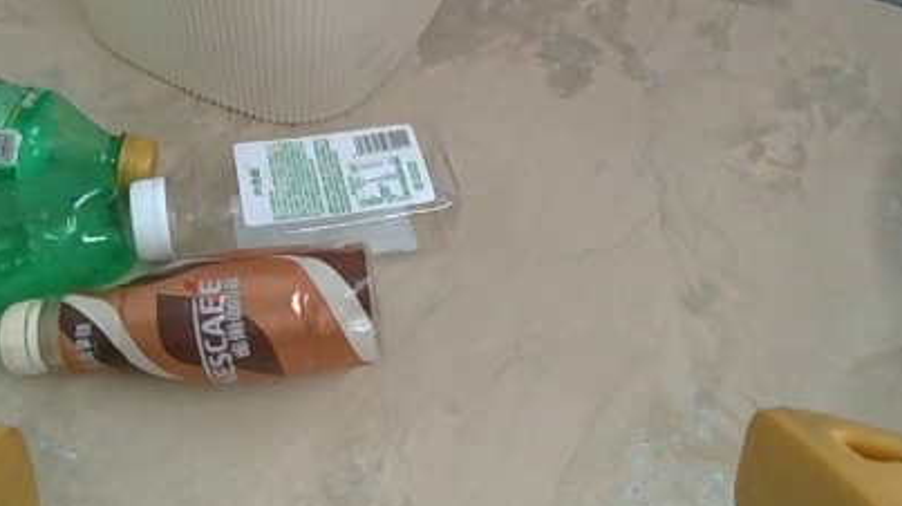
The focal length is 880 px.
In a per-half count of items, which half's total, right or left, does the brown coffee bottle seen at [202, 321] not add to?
Right.
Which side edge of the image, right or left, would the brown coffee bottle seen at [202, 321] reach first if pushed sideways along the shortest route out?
Left.
